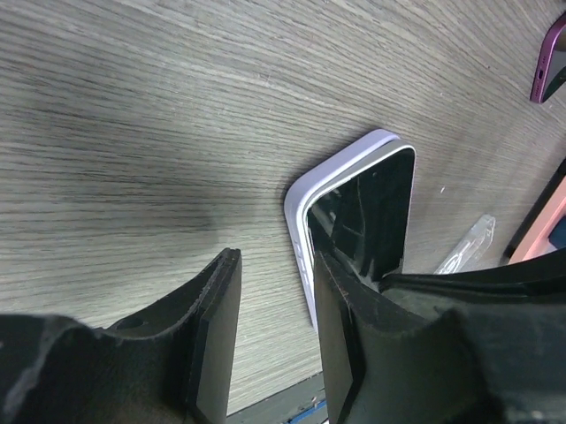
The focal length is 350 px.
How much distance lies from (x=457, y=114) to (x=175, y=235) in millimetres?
200

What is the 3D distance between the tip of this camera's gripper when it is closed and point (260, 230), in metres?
0.023

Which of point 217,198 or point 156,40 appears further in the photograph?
point 217,198

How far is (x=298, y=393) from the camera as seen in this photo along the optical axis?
1.017 ft

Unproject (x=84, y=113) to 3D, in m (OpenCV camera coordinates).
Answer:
(-0.057, -0.029, 0.098)

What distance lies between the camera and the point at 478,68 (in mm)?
219

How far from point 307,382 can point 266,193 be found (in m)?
0.223

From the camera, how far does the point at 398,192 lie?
0.639 ft

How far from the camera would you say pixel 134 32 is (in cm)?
9.5

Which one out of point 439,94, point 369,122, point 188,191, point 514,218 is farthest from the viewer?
point 514,218

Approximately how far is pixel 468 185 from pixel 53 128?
1.037 feet

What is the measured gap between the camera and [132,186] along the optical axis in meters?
0.117

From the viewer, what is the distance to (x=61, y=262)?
115 millimetres

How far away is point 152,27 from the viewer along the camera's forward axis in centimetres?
9.7

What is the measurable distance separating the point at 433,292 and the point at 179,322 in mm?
183

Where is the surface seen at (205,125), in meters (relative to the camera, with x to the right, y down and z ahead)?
(-0.028, -0.031, 0.123)

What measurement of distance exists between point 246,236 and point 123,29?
0.097 metres

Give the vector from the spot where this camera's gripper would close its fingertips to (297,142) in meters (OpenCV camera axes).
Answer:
(0.009, -0.050, 0.005)

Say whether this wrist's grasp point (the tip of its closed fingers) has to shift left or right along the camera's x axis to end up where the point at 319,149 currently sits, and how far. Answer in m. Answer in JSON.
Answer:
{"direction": "right", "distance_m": 0.020}

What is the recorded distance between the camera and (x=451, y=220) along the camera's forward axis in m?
0.329

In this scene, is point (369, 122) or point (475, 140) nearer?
point (369, 122)

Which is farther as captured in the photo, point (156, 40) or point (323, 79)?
point (323, 79)

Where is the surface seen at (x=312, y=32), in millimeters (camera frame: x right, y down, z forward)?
(11, -69, 130)

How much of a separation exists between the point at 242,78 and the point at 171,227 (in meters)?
0.062

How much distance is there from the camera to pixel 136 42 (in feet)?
0.317

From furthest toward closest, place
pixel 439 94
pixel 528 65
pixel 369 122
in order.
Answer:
pixel 528 65 > pixel 439 94 > pixel 369 122

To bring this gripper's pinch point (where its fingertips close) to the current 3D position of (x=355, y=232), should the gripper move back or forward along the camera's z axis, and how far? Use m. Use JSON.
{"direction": "forward", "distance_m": 0.044}
